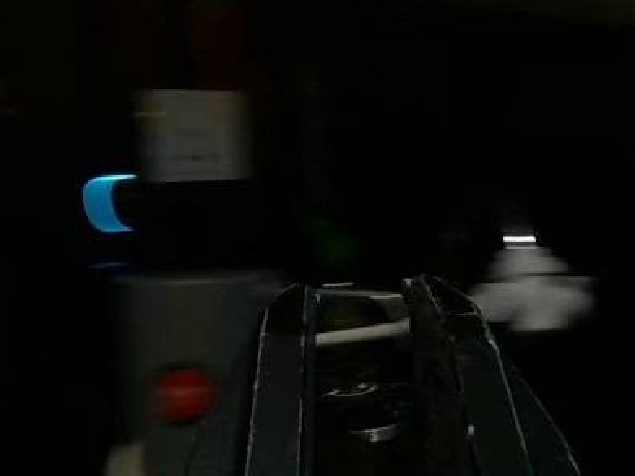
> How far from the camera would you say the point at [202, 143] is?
62.2 cm
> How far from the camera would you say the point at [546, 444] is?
7.4 cm
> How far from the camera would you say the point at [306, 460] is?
7.1 cm
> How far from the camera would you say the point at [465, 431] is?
7.5 cm
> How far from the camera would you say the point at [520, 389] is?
8.0 cm
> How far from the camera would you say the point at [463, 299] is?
9.6 cm
